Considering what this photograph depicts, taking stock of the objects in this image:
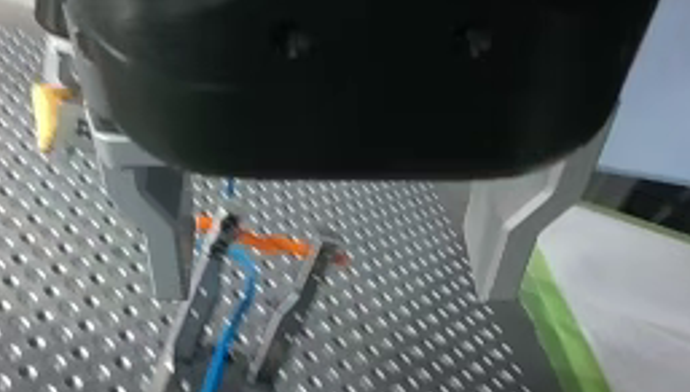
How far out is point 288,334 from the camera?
212 millimetres

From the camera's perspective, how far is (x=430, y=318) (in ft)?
1.728

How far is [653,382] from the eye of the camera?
0.575 m

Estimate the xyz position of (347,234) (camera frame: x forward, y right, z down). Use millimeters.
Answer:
(581, 2, 28)

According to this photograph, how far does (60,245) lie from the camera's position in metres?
0.434

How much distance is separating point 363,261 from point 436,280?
5.6 centimetres

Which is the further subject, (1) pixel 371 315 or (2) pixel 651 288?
(2) pixel 651 288

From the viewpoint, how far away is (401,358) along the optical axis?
0.475m

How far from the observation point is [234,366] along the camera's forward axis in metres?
0.212

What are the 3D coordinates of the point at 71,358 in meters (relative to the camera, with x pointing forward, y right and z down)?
(0.363, -0.126, 0.075)

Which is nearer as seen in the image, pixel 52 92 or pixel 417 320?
pixel 52 92

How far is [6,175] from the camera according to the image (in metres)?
0.469

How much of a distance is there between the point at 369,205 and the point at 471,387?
19.9cm

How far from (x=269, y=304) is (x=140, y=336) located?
92 mm

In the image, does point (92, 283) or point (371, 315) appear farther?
point (371, 315)

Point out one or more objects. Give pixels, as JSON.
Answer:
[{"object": "post", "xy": [191, 304]}]

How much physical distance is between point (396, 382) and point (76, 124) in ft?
0.735

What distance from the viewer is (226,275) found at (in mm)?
470
